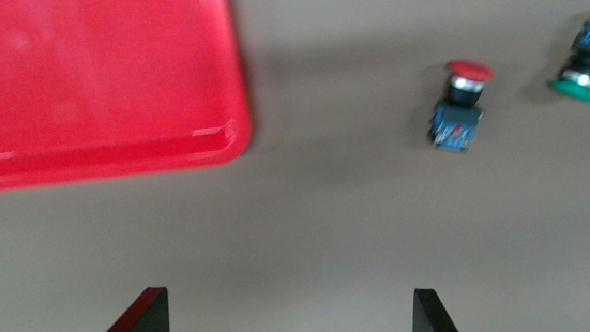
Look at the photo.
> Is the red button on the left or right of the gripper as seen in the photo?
right
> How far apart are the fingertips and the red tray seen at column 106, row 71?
30 centimetres
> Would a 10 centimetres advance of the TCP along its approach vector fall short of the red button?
yes
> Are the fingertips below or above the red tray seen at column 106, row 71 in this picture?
below
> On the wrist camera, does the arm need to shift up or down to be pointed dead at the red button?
up
